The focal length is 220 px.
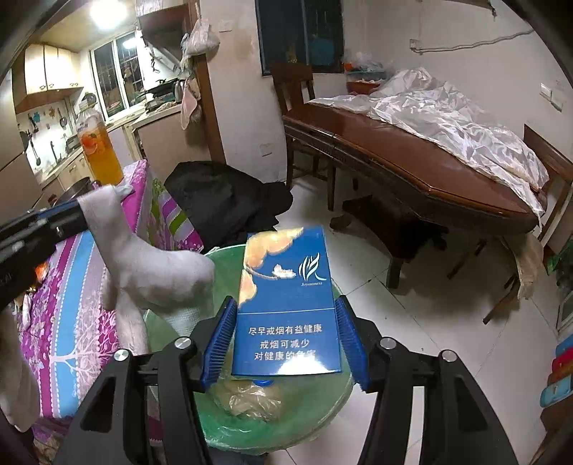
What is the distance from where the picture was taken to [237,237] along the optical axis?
1.287 meters

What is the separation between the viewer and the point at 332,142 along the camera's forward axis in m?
0.541

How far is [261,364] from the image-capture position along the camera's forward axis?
0.085m

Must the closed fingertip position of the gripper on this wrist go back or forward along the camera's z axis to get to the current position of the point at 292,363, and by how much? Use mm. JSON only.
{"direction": "back", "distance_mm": 44}

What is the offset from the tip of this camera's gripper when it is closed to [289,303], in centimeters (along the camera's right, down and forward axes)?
(0.0, -0.7, -2.3)

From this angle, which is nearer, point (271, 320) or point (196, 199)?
point (271, 320)

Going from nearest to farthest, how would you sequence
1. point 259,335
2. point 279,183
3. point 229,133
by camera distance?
point 259,335 → point 229,133 → point 279,183

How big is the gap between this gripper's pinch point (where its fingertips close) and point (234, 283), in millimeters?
187

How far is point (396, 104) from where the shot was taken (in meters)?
0.652

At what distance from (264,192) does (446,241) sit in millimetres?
1301

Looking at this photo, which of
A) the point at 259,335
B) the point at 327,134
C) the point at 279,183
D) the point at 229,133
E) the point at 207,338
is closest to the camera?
the point at 207,338

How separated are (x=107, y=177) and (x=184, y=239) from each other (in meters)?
0.428

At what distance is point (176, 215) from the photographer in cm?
79.0

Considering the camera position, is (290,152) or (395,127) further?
(290,152)

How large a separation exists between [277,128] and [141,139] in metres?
1.022

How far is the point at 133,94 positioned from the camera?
6.784ft

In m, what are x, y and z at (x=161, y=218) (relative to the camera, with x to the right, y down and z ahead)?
(-0.401, -0.082, 0.616)

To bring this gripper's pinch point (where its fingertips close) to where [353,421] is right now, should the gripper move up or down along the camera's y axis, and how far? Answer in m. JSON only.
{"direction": "down", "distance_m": 0.626}

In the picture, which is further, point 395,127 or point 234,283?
point 395,127

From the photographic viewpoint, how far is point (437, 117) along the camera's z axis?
1.655 ft

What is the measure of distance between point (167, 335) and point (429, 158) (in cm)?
61.8

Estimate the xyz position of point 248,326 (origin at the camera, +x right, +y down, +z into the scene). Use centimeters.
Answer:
(-1.9, 4.0, 10.0)

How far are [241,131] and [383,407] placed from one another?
1.580 meters

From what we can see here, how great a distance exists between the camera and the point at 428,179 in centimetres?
34.8

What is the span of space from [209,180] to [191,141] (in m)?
0.419

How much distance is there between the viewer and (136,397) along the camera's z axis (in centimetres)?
4.6

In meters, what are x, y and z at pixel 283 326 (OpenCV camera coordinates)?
(-0.002, 0.039, 0.098)
